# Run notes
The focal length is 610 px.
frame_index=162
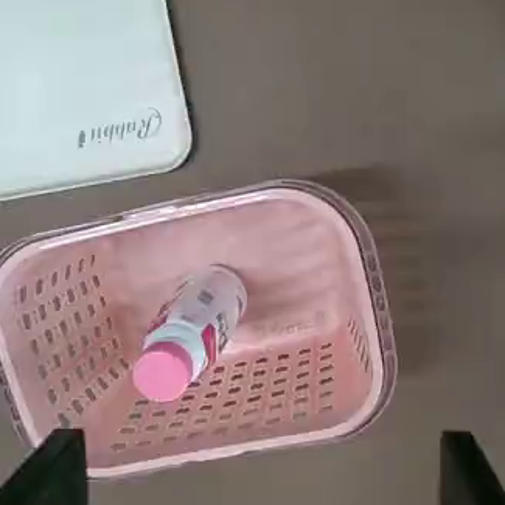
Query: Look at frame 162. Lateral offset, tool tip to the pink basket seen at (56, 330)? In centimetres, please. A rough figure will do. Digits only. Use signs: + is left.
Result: 21
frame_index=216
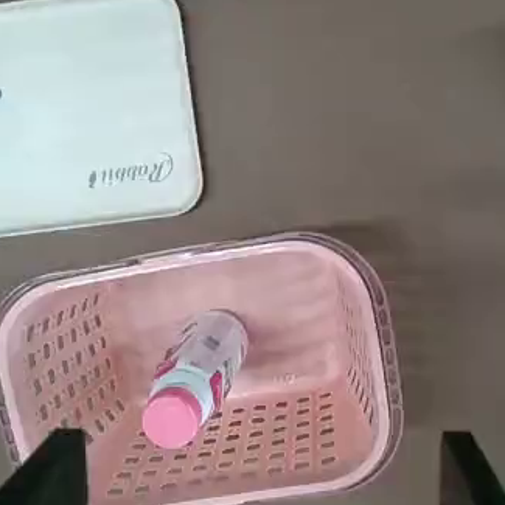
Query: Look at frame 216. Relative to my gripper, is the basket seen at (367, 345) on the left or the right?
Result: right
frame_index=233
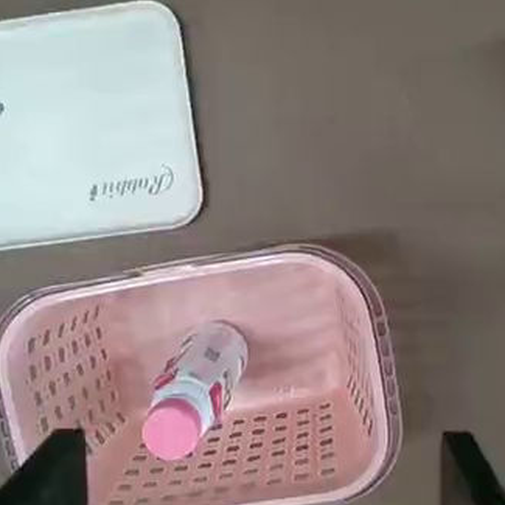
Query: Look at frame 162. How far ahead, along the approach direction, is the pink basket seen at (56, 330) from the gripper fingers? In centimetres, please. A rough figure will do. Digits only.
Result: 35
